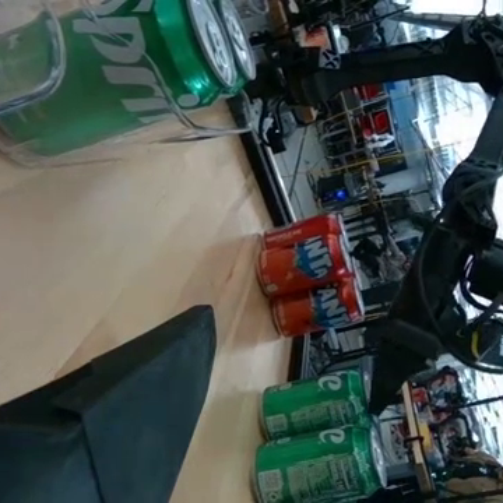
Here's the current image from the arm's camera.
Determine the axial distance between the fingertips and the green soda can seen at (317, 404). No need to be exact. 0.32 m
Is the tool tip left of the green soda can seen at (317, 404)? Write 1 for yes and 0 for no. 0
